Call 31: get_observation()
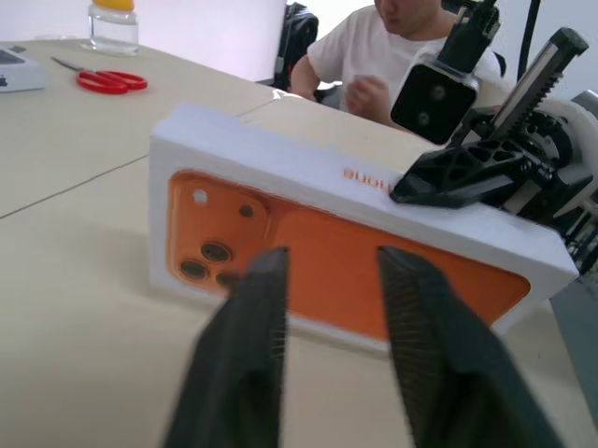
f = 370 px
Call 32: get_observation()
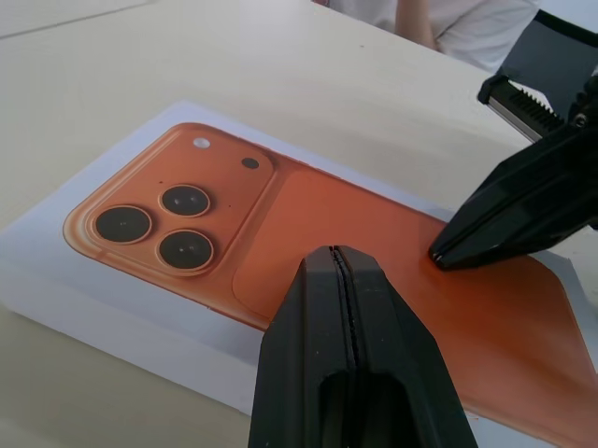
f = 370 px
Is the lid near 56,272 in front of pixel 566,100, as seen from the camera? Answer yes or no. yes
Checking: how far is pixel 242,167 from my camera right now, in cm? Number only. 13.8
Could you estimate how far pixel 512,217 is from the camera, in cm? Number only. 11.8
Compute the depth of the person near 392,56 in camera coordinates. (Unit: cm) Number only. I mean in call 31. 93.6
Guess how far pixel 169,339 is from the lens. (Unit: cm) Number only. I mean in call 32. 9.8
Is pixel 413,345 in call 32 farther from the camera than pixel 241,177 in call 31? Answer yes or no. no
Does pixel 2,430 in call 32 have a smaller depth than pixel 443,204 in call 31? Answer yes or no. yes
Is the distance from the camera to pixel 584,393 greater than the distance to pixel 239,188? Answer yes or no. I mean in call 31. yes
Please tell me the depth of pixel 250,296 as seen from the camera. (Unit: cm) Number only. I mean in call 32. 10.5
